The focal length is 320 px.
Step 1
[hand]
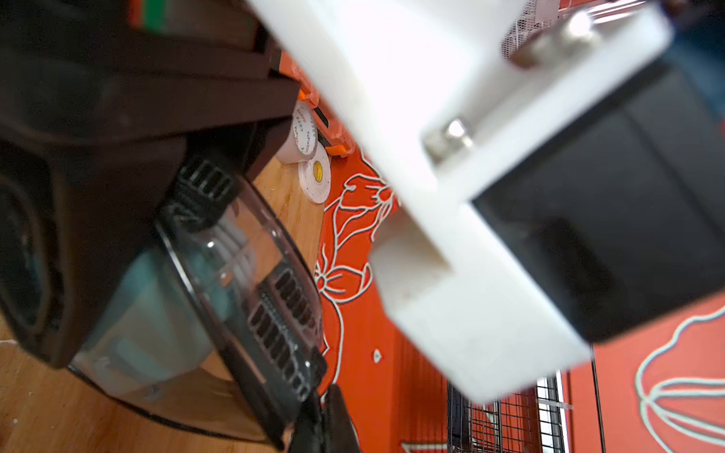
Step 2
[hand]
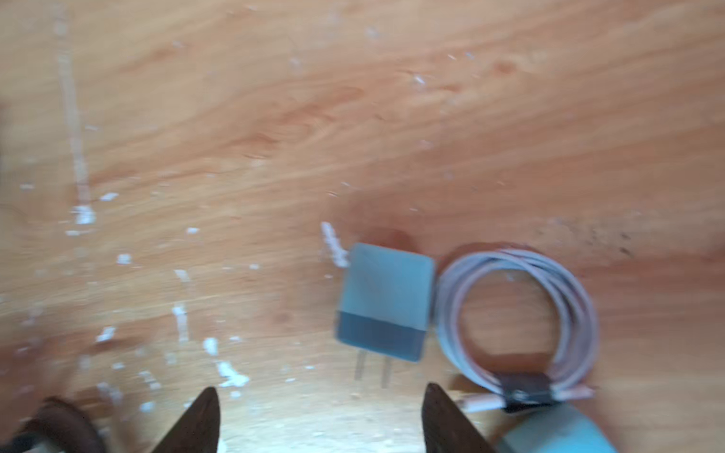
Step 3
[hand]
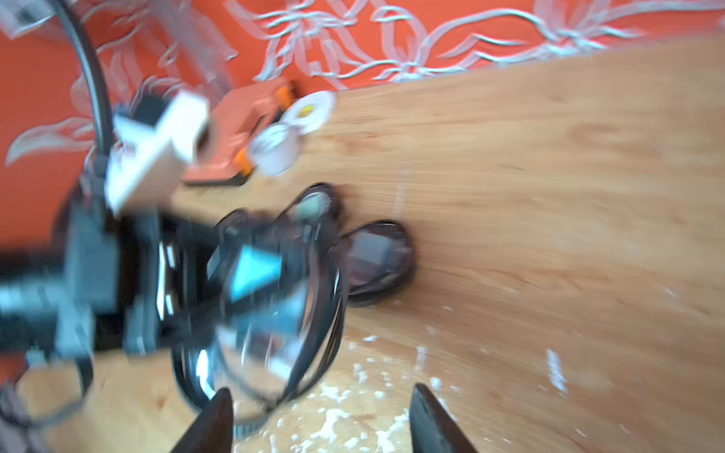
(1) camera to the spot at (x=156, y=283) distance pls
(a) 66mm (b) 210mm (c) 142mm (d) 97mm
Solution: (c)
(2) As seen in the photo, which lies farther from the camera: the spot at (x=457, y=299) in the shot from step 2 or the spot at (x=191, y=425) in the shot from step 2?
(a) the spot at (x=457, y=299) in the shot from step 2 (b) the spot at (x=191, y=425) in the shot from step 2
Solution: (a)
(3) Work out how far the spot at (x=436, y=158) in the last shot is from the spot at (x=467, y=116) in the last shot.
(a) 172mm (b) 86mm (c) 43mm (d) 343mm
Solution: (b)
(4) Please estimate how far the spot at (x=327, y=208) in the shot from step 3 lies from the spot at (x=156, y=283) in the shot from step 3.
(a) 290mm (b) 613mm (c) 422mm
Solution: (a)
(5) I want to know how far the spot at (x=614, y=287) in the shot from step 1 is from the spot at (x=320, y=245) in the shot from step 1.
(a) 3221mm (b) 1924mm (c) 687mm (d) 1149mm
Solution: (c)
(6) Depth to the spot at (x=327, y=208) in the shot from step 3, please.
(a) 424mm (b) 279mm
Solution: (a)
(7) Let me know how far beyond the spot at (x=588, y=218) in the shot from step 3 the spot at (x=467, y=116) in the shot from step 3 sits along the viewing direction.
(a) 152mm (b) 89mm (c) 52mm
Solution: (a)
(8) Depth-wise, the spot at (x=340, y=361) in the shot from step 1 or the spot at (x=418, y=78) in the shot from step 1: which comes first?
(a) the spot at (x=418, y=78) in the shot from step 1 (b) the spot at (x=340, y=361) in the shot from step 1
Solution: (a)
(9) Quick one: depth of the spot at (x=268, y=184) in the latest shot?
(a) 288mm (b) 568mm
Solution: (b)
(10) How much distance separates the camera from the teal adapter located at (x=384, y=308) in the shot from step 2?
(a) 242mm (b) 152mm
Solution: (b)
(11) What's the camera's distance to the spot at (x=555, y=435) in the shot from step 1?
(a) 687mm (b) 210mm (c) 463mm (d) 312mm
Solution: (c)
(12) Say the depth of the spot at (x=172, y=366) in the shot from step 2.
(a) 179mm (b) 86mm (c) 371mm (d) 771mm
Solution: (a)
